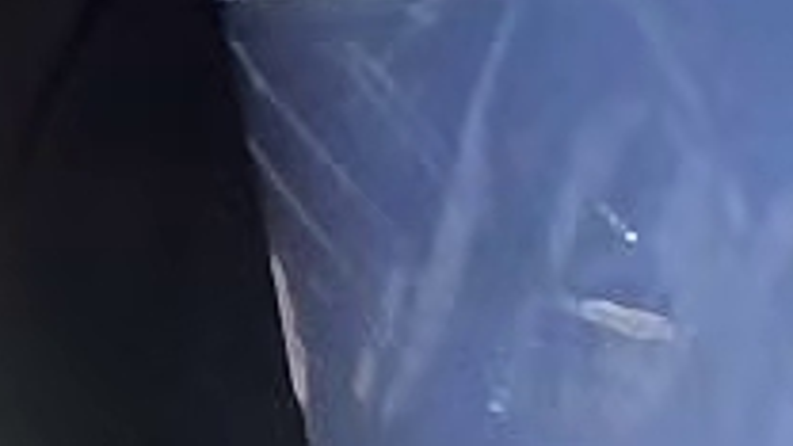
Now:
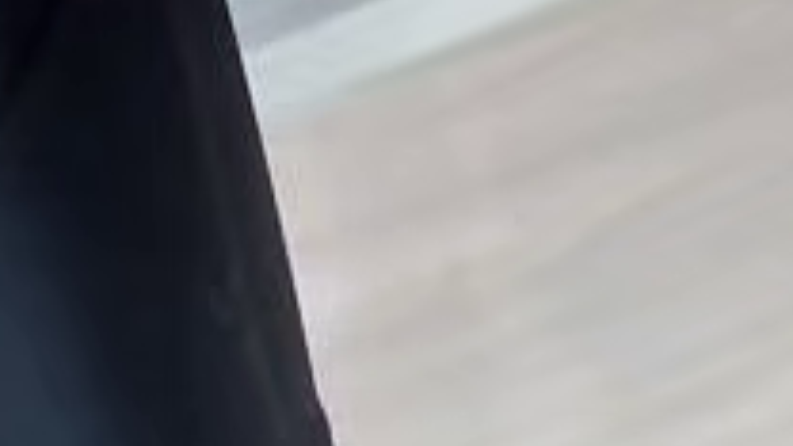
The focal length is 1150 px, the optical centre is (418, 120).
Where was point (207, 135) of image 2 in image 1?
on the gripper
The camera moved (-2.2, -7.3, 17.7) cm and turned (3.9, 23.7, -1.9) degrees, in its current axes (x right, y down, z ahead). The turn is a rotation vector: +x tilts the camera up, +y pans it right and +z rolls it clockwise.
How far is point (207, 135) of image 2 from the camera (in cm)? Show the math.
In image 1: it moves with the camera, so can't triangulate
Estimated depth: about 6.2 cm
